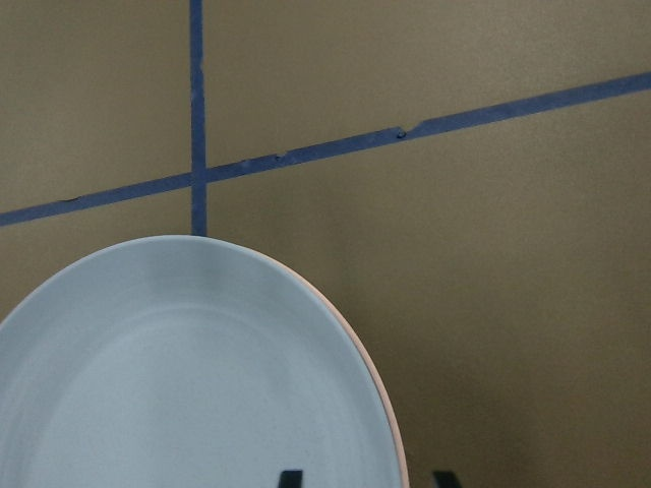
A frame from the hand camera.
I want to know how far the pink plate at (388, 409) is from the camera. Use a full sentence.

The pink plate at (388, 409) sits 19.1 centimeters from the camera.

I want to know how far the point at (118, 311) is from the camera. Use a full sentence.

The point at (118, 311) sits 24.7 centimeters from the camera.

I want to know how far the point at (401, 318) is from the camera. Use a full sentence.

The point at (401, 318) sits 23.5 centimeters from the camera.

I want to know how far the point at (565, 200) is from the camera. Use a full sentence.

The point at (565, 200) sits 23.2 centimeters from the camera.

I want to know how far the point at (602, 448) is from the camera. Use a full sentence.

The point at (602, 448) sits 19.9 centimeters from the camera.

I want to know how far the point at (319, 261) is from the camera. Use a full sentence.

The point at (319, 261) sits 25.3 centimeters from the camera.

